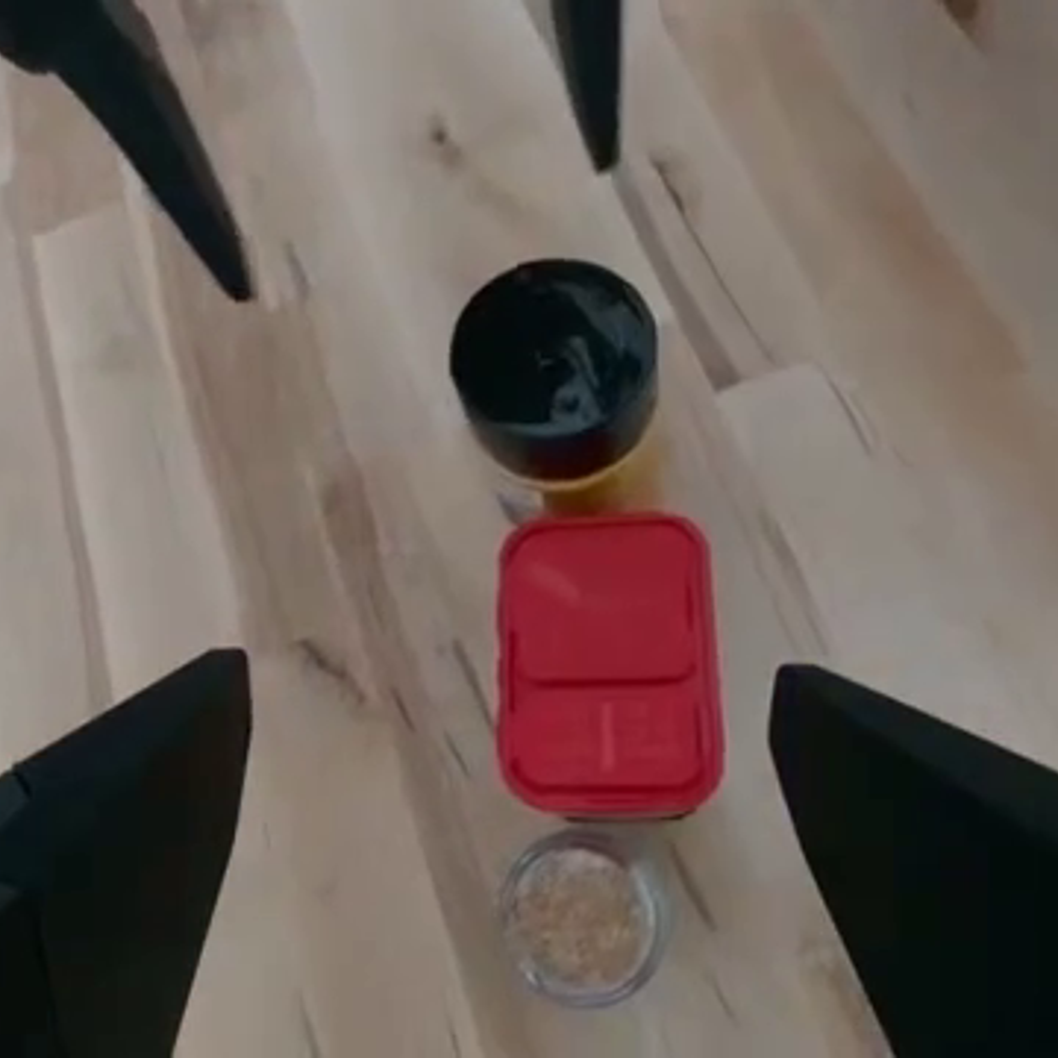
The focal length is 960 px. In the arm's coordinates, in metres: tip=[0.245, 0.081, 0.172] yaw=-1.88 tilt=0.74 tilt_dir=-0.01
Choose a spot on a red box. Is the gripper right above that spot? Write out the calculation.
Red box: at (603, 659)
Going straight down, the gripper lands at: (602, 780)
Error right in the picture ≈ 0.001 m
Error up in the picture ≈ 0.026 m
Picture right, in the arm's axes = (cos(yaw), sin(yaw)) = (cos(-1.88), sin(-1.88)) = (-0.304, -0.953)
Picture up, in the arm's axes = (-sin(yaw), cos(yaw)) = (0.953, -0.304)
Move = error right · picture right + error up · picture up = 0.001 · (-0.304, -0.953) + 0.026 · (0.953, -0.304) = (0.024, -0.009) m
New position = tip + move = (0.245, 0.081) + (0.024, -0.009) = (0.269, 0.072) m
Distance to move = √(0.024² + (-0.009)²) = 0.026 m
Lined up (within 0.02 m)? 0.026 ≥ 0.02, so no
